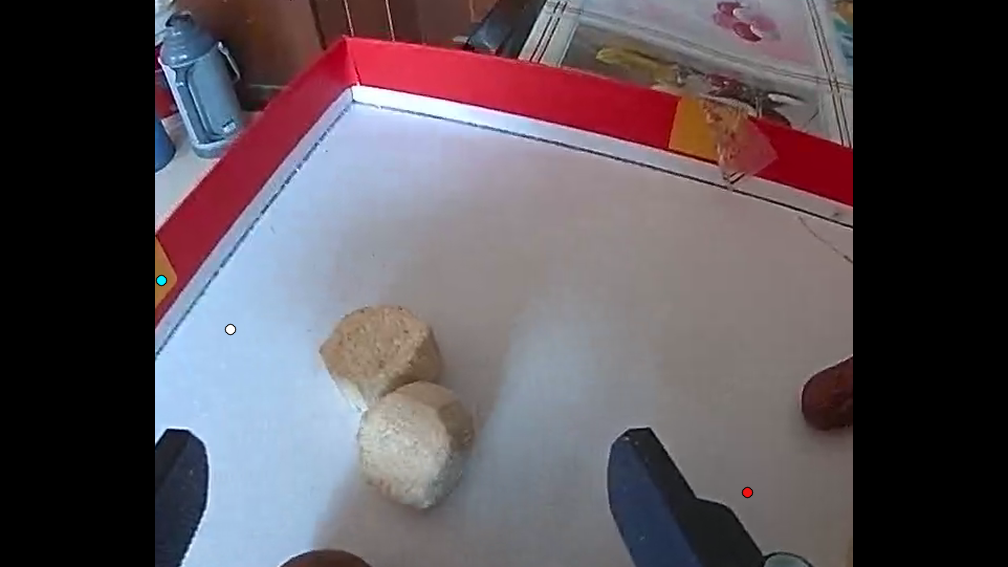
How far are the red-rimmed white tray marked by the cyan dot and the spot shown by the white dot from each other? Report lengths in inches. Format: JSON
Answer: {"estimate_in": 1.0}
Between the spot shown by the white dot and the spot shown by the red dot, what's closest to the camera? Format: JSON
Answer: {"estimate": "spot shown by the red dot"}
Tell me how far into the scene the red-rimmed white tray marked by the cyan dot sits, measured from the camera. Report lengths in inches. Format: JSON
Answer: {"estimate_in": 6.3}
